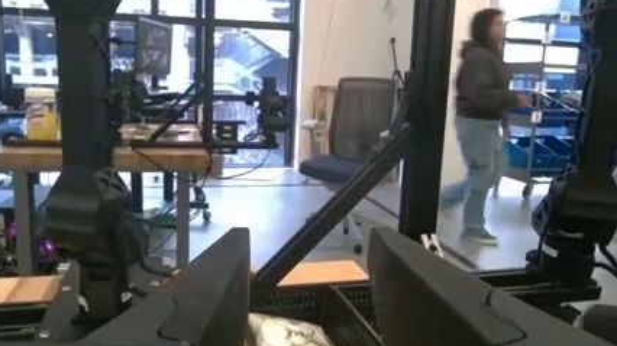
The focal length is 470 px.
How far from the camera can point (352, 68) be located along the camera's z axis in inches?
176.68

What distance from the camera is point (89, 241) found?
1.472ft

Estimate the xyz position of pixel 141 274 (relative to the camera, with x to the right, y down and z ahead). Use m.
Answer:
(-0.196, 0.119, 0.537)

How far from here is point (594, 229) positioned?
63.1 cm

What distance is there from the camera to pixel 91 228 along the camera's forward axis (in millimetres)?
439

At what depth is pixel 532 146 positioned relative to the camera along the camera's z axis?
4.191m

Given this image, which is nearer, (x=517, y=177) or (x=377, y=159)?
(x=377, y=159)

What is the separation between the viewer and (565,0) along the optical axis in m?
4.885

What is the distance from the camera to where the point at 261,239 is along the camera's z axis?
311.0 cm

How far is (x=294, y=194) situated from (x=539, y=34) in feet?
9.634

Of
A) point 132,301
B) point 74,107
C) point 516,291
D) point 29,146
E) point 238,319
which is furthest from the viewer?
point 29,146

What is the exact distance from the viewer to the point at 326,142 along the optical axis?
3809 mm

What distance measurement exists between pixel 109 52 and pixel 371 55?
4.251m

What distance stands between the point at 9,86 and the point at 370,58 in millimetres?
3197

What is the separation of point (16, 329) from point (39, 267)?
1.531 metres

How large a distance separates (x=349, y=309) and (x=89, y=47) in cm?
36.4

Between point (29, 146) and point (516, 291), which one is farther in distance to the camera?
point (29, 146)

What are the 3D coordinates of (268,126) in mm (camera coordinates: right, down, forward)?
(-160, -183, 1843)

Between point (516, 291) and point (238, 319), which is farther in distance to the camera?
point (516, 291)

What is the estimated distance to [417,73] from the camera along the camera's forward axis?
1.739 ft

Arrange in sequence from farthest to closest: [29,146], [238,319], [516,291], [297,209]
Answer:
[297,209] > [29,146] > [516,291] > [238,319]

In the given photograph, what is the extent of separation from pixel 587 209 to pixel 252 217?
2990mm

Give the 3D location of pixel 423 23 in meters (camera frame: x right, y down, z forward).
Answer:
(0.125, -0.164, 0.520)
